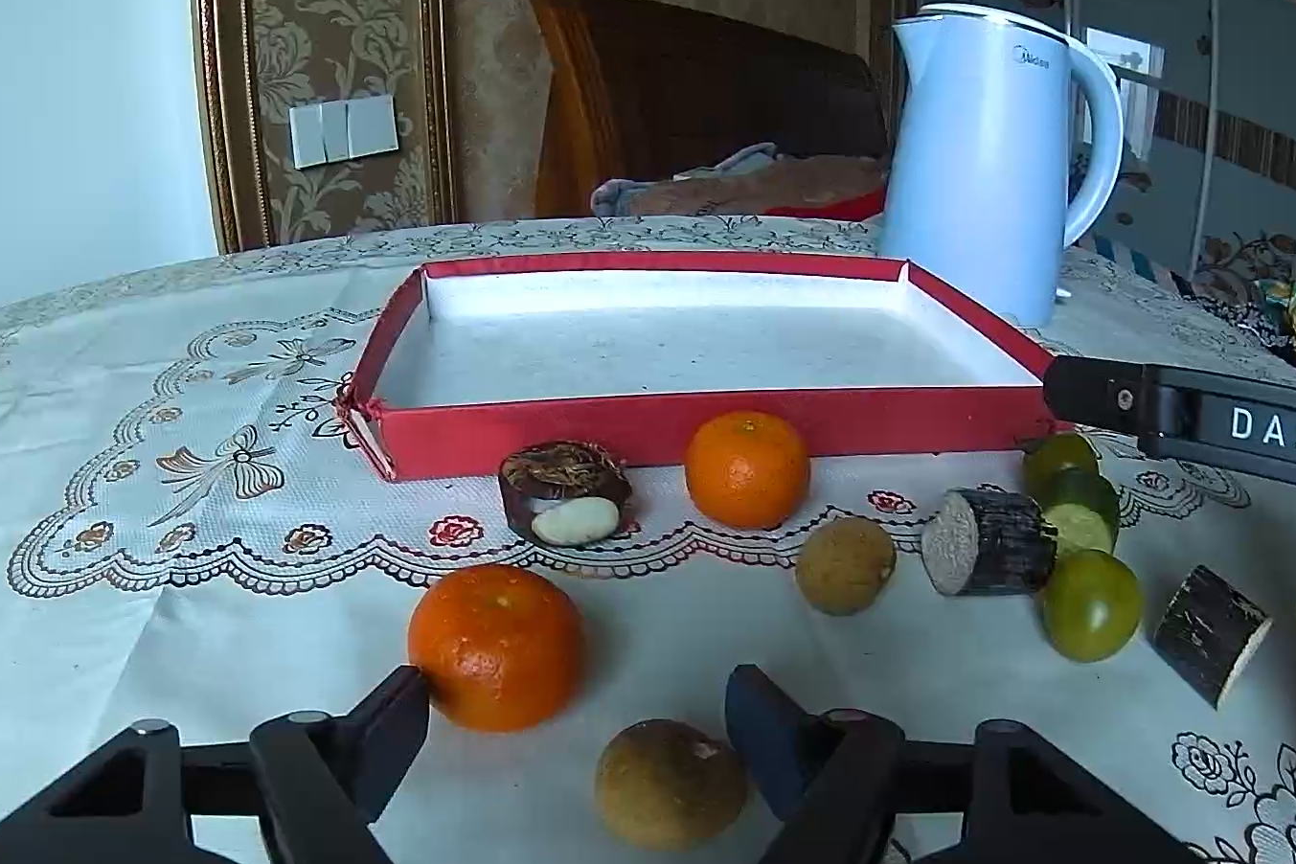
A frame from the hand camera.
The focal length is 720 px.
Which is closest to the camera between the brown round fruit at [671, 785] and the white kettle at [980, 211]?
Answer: the brown round fruit
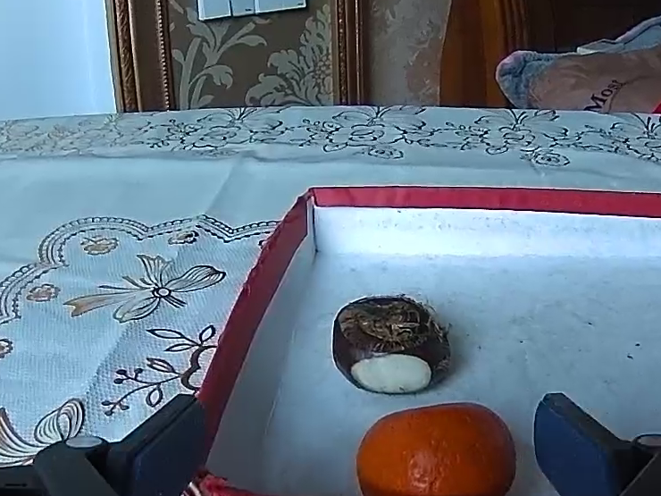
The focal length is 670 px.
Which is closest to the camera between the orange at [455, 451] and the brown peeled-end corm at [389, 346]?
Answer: the orange
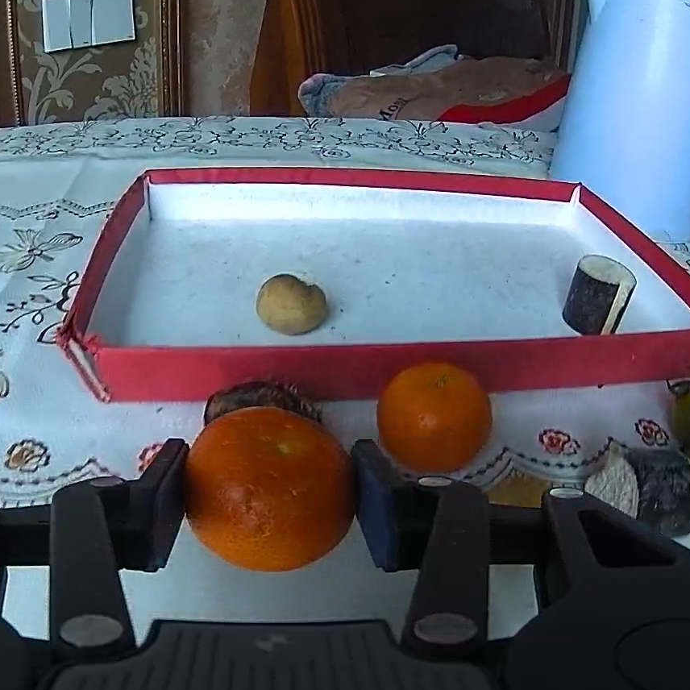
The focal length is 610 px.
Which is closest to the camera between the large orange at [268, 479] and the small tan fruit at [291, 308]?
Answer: the large orange
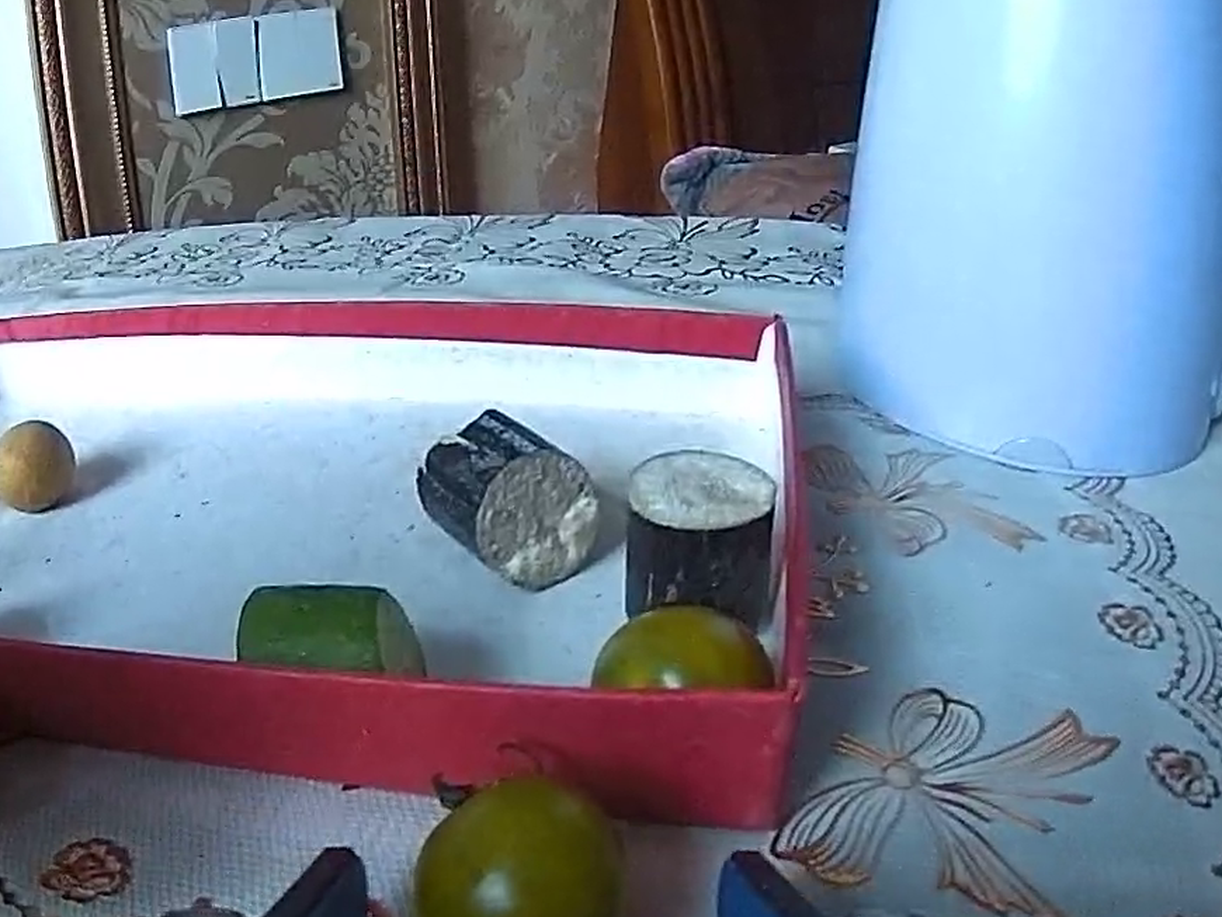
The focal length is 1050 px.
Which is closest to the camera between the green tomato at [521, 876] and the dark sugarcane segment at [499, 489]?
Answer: the green tomato
